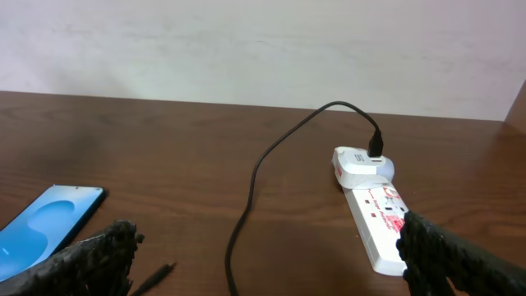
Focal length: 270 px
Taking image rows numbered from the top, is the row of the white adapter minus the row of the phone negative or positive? negative
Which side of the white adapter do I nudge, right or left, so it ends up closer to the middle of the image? right
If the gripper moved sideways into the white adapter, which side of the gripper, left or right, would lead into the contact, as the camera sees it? right
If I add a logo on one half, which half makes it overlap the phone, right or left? left
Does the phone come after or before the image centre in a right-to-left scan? after
